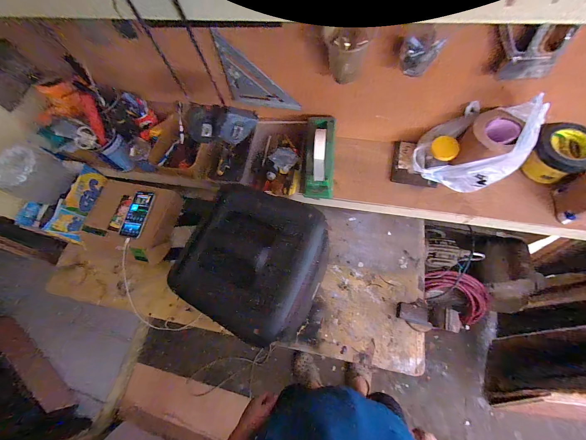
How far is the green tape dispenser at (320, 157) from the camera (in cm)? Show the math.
Edges: (322, 116), (317, 199)
Real span ≈ 21.6 cm
Span in the image = √((322 − 317)² + (199 − 116)²) = 83 px
Focal length ≈ 250 px
Distance = focal length × real span ÷ span in the image = 250 × 21.6 ÷ 83 = 65.1 cm
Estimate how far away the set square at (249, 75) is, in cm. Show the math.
Edges: (209, 29), (300, 110)
Real span ≈ 29.1 cm
Span in the image = √((300 − 209)² + (110 − 29)²) = 122 px
Distance = focal length × real span ÷ span in the image = 250 × 29.1 ÷ 122 = 59.6 cm
